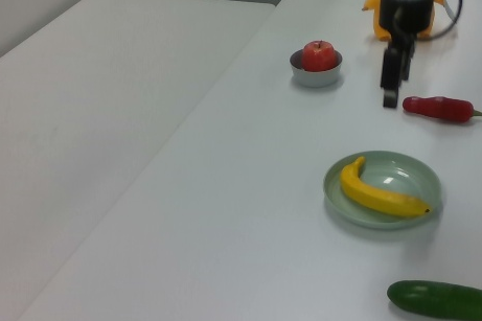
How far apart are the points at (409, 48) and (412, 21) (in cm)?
5.0
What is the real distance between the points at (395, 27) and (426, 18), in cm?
4.5
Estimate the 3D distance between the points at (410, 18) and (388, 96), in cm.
12.1
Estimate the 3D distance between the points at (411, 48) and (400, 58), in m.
0.049
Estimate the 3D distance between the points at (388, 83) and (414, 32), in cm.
7.9
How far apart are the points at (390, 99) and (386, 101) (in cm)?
0.8
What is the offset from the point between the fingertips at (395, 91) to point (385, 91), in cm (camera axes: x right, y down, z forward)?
-2.6, 0.4, -5.0
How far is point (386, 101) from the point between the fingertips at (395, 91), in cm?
5.8
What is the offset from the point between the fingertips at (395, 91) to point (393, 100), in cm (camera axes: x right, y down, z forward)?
-1.4, 1.9, -5.3
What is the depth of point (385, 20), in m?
0.914
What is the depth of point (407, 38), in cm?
92.6
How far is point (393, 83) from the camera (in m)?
0.919
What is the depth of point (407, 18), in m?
0.895
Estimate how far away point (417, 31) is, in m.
0.909
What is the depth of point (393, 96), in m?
0.948
